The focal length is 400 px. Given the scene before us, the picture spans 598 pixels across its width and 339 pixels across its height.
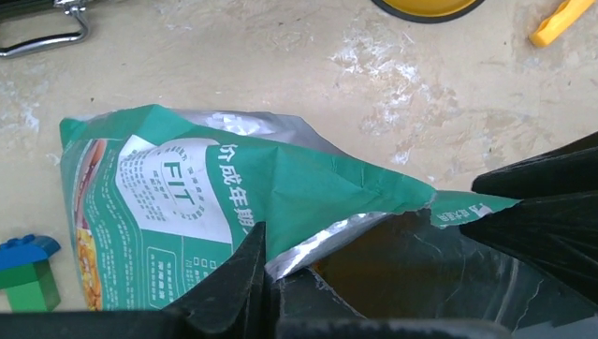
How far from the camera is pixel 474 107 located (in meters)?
0.490

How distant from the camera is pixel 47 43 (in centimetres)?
39.4

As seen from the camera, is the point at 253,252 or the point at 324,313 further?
the point at 253,252

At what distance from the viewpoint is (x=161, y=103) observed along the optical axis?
43.0 centimetres

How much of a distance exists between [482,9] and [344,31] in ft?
0.566

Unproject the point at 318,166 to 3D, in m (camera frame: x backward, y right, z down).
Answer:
(-0.146, 0.007, -0.001)

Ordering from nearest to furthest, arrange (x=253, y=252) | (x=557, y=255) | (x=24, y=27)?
(x=253, y=252)
(x=557, y=255)
(x=24, y=27)

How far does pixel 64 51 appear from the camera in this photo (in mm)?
408

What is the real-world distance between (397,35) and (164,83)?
0.268 m

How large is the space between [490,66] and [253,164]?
0.430 m

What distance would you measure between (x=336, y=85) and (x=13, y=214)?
1.231 ft

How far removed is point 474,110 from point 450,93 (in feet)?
0.126

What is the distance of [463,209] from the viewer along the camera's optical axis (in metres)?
0.149

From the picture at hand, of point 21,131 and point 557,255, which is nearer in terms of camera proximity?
point 557,255

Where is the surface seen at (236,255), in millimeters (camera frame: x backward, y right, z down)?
(-109, -17, 23)

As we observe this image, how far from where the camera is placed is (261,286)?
9.1 cm

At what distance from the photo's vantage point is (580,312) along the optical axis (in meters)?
0.546

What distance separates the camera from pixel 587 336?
552 millimetres

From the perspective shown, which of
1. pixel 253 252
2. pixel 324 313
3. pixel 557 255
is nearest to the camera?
pixel 324 313

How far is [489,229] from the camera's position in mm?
163

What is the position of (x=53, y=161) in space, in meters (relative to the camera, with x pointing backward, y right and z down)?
(-0.418, -0.259, -0.008)

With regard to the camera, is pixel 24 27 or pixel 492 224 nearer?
pixel 492 224

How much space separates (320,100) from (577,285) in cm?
33.8
